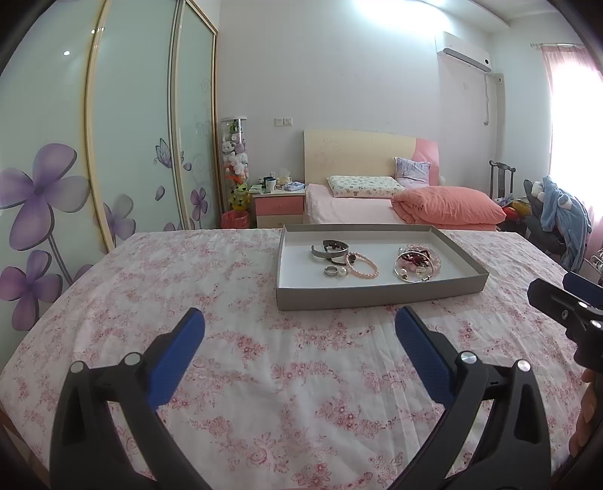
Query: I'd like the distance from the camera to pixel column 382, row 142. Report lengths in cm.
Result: 206.3 cm or so.
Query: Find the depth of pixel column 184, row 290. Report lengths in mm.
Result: Its depth is about 311 mm.
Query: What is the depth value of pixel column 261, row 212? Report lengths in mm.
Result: Roughly 2049 mm from the viewpoint.
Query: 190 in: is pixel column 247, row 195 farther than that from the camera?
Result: No.
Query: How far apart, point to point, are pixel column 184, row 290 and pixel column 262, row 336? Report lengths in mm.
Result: 152 mm or so.
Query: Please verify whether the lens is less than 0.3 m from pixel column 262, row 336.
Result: Yes.
